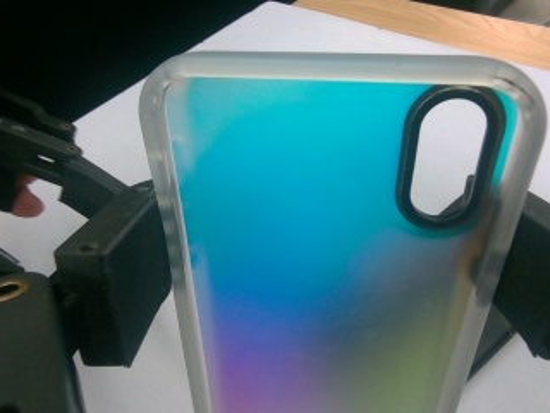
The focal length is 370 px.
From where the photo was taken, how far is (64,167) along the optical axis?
17.4 centimetres

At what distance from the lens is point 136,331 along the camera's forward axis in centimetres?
8.1

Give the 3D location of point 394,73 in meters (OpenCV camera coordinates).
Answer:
(0.022, -0.025, 0.068)

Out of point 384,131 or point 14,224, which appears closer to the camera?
point 384,131

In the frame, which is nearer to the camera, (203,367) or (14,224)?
(203,367)

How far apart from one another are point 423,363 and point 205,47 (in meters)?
0.486

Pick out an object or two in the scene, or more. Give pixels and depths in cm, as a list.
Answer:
- case [315,258]: 8.7 cm

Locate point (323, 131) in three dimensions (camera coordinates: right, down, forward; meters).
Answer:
(0.010, -0.015, 0.074)

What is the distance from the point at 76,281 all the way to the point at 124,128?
385mm

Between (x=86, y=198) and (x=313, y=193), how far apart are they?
0.456 ft

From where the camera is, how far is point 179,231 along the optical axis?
0.287 ft

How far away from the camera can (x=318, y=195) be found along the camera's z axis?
80 millimetres

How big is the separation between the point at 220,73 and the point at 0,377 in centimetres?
5.9

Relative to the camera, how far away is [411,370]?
3.85 inches

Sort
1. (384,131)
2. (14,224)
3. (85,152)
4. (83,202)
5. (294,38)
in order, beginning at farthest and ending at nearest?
(294,38)
(85,152)
(14,224)
(83,202)
(384,131)

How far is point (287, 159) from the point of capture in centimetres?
7.8

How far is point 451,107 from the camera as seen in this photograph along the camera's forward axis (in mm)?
313

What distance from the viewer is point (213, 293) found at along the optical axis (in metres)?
0.094
